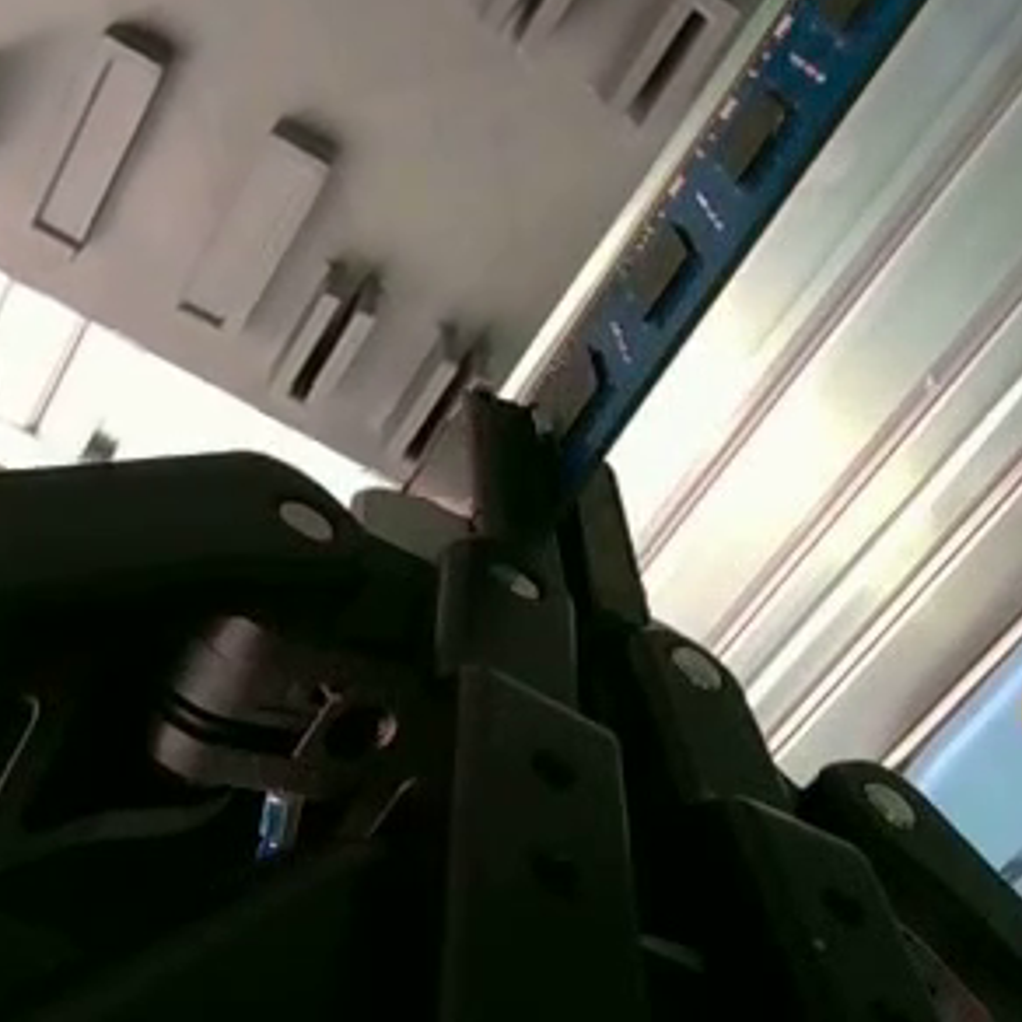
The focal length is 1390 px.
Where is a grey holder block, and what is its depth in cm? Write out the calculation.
Pixel: (127, 64)
Opposite edges: (57, 240), (139, 35)
Span in the image = sqrt((139 - 57)^2 + (240 - 35)^2) = 221 px
Actual span: about 5.7 cm
Depth = focal length * actual span / span in the image = 1390 * 5.7 / 221 = 35.9 cm
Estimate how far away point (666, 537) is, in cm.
42.7
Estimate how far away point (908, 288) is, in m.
0.39
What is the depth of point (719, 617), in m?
0.44
